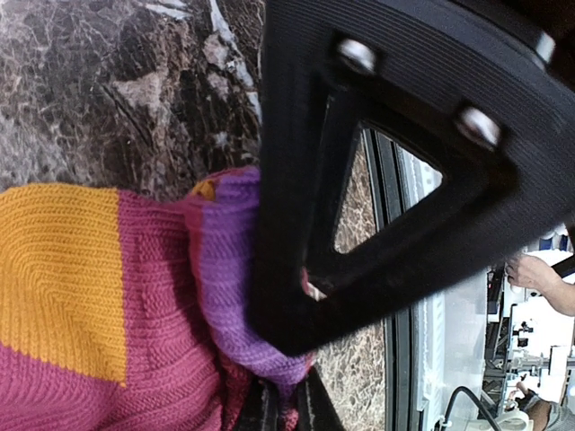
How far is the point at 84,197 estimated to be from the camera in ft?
0.20

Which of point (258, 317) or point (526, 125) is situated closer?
point (526, 125)

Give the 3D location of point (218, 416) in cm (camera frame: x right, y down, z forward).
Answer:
(-1.9, 6.3, 8.2)

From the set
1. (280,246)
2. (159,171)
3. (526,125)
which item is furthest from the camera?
(159,171)

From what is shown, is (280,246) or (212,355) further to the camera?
(212,355)

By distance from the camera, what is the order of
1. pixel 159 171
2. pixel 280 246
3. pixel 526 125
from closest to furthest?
1. pixel 526 125
2. pixel 280 246
3. pixel 159 171

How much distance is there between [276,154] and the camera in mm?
54

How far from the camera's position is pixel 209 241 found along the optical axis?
0.228 ft

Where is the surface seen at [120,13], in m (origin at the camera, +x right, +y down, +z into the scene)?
(-0.049, -0.062, 0.072)

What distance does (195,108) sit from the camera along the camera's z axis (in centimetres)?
9.1

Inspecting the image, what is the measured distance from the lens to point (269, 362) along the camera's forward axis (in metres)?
0.07

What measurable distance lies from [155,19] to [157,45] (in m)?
0.01

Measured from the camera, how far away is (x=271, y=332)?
69 millimetres

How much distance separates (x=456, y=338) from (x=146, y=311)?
35.7 centimetres

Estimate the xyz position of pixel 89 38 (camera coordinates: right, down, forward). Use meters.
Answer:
(-0.054, -0.050, 0.065)

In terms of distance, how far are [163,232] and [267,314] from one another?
3.4 cm

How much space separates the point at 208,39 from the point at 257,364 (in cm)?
10.7

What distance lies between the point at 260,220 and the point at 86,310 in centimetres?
4.7

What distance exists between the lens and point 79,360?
0.06 meters

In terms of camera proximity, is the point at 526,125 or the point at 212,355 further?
the point at 212,355

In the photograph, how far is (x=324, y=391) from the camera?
74 mm

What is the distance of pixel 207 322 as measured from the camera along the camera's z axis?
0.246 ft

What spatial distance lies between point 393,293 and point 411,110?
32 mm
